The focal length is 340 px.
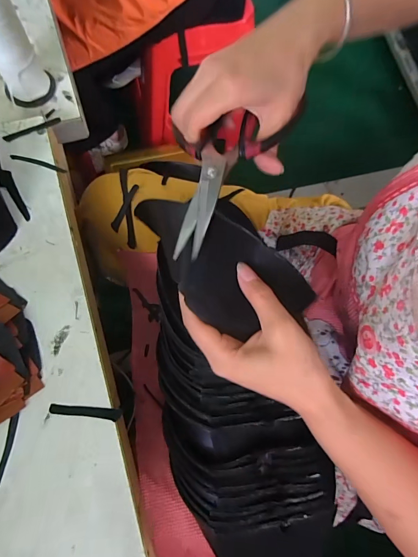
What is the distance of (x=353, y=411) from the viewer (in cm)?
24.0

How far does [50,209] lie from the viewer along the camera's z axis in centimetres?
34.8

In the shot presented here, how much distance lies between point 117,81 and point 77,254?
3.129 feet

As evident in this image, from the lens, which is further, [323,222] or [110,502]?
[323,222]

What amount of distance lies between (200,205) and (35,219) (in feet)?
0.661

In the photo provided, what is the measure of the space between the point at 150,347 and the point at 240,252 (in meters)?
0.308

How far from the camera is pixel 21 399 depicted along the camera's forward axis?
0.300 metres

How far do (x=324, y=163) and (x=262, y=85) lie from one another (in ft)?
4.396

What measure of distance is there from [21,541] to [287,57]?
44.6 centimetres

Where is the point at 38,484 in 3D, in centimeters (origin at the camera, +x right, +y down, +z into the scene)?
(-14.8, 17.8, 29.1)

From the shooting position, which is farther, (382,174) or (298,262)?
(382,174)

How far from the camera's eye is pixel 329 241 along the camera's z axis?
0.422 m

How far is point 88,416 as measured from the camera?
1.000ft

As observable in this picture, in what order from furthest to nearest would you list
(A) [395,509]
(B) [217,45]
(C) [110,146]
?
(C) [110,146], (B) [217,45], (A) [395,509]

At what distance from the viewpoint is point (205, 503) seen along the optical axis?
0.291 meters

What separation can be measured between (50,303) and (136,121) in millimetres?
1060

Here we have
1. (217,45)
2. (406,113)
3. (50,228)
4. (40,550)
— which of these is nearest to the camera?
(40,550)

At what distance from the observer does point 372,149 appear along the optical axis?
1.484 metres

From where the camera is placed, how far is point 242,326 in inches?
9.89

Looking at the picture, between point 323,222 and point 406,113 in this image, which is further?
point 406,113

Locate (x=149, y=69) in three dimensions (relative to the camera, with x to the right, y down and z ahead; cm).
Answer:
(-18.7, -65.6, 105.2)

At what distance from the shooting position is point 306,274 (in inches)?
17.86

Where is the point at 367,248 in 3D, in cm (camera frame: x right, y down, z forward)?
(11.7, -2.2, 24.7)
